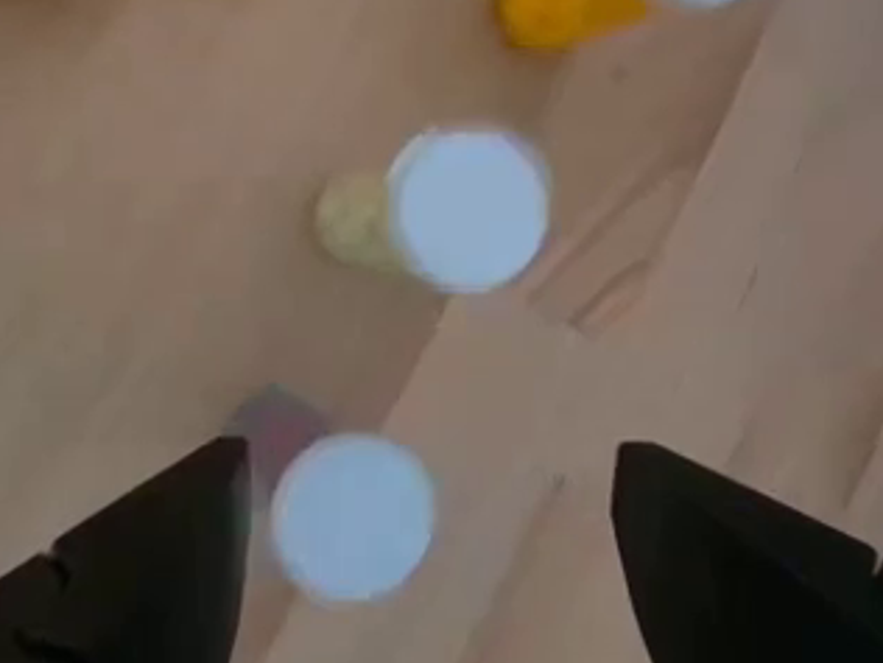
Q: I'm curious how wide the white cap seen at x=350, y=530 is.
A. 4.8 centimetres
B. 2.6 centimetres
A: B.
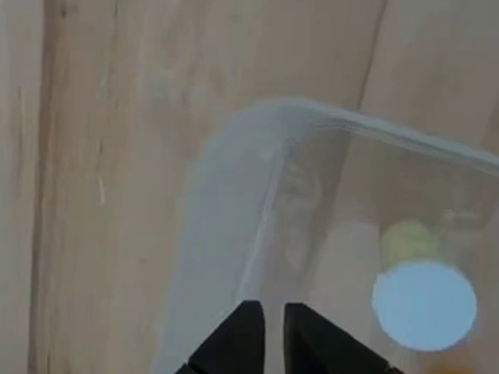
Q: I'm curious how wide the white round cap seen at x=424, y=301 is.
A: 2.8 centimetres
